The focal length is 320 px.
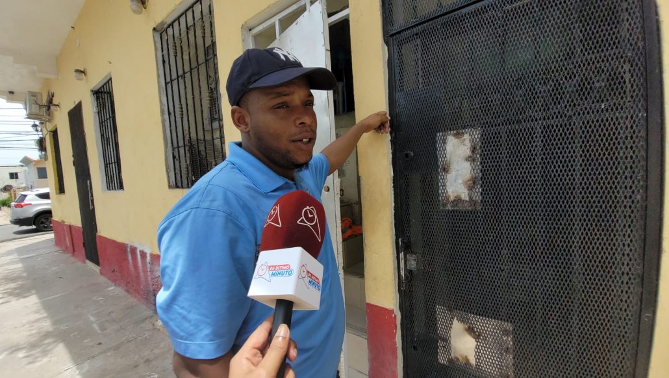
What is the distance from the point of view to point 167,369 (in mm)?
3068

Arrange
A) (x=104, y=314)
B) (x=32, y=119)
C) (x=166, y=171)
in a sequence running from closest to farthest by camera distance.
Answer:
(x=166, y=171)
(x=104, y=314)
(x=32, y=119)

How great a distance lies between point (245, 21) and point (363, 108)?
130 cm

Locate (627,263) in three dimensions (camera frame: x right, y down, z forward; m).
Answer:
(1.04, 0.26, 1.14)

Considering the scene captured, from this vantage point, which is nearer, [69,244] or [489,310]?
[489,310]

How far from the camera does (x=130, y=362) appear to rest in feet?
10.6

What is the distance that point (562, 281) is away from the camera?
1293 millimetres

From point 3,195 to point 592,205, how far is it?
154ft

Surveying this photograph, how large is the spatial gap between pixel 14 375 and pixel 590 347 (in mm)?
4773

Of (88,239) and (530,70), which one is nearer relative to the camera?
(530,70)

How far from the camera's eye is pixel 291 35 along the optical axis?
216cm

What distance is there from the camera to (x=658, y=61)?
1.04m

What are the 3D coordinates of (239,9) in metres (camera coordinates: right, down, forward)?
(-0.74, -1.40, 2.51)

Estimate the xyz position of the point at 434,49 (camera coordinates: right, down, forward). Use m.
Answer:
(0.49, -0.68, 1.57)

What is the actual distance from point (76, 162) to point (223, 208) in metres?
7.39

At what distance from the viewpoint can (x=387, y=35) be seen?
174 centimetres

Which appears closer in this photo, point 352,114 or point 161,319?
point 161,319

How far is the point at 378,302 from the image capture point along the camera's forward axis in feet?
6.32

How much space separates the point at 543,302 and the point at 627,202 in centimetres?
51

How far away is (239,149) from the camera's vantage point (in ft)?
4.03

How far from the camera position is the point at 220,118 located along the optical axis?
3.00m

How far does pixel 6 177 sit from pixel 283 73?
53275 millimetres

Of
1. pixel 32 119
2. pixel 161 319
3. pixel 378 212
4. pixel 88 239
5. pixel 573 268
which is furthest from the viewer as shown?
pixel 32 119
